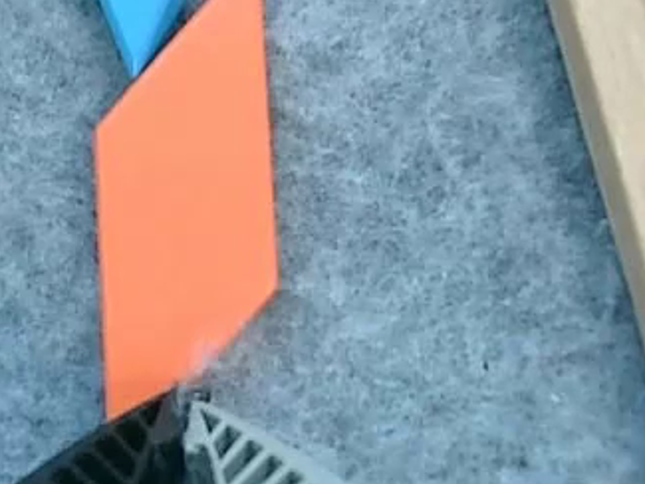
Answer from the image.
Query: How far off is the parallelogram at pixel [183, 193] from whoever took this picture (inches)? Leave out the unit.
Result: 4.8
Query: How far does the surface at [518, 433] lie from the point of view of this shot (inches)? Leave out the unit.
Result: 5.1
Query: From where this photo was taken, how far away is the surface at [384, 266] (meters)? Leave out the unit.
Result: 0.132
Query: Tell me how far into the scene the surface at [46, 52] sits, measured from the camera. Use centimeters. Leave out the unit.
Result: 13.5
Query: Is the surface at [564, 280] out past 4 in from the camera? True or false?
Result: True
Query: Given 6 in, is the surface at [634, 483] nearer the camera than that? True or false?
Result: True
